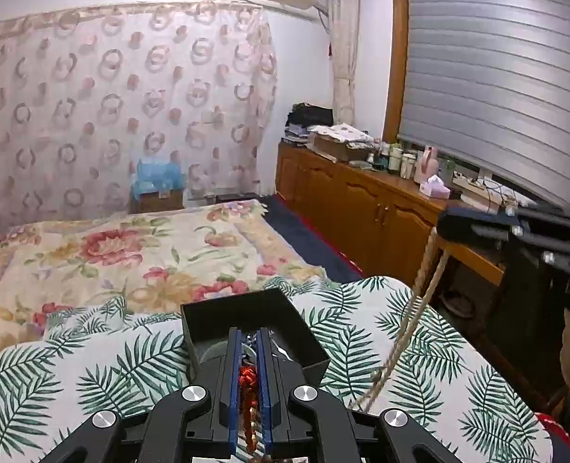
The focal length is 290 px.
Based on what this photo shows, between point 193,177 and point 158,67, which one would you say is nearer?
point 158,67

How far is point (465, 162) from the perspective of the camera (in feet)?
5.00

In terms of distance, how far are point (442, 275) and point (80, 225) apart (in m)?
1.85

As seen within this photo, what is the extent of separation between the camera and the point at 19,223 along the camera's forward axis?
1.41 meters

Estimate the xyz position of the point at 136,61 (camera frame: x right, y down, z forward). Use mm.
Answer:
(-930, -1177, 1515)

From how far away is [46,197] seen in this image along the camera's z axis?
1.49 metres

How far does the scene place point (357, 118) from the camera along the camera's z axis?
83.11 inches

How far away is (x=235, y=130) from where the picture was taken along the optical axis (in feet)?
6.79

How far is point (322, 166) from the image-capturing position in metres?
1.95

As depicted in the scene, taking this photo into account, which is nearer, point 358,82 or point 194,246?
point 194,246

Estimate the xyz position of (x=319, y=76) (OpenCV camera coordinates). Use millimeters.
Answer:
(325, -1327, 2228)

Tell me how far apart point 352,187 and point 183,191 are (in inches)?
47.41

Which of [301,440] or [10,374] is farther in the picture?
[10,374]

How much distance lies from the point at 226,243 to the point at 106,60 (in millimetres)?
1512

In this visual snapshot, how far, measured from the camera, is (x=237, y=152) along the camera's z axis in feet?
7.04

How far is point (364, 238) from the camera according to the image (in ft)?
5.50

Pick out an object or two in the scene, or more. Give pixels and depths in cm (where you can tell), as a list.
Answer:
- floral quilt [136, 255]: 98.8 cm
- open black jewelry box [249, 311]: 35.1 cm
- red bead bracelet [248, 380]
- wooden sideboard [372, 207]: 161.2 cm

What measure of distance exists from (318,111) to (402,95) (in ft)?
2.20
